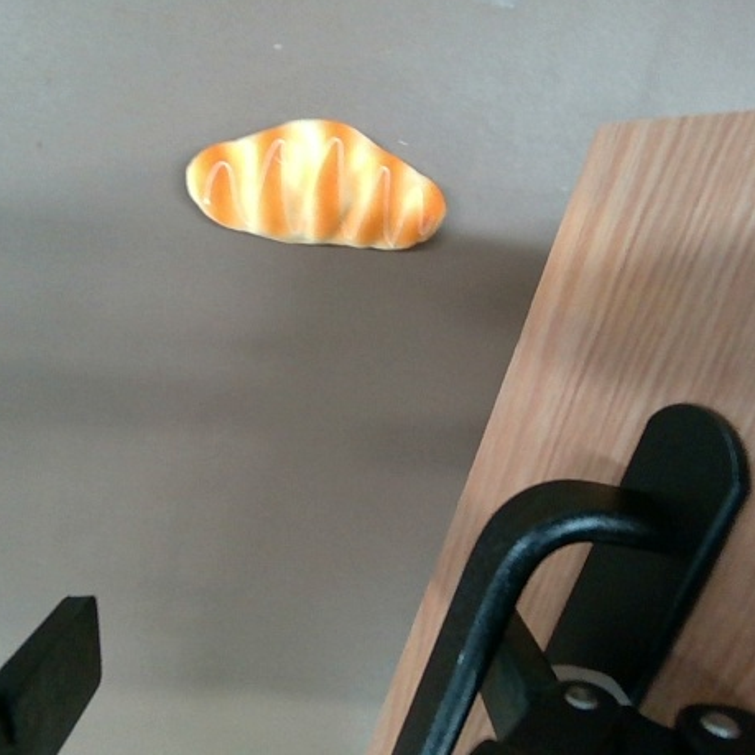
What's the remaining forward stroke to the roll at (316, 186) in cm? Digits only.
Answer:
17.3
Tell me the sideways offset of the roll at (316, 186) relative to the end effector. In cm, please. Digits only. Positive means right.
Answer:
0.7
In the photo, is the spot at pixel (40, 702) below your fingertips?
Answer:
yes
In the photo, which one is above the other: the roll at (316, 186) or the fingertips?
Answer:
the roll at (316, 186)
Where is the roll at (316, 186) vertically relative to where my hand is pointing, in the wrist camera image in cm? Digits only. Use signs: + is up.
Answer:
11.6
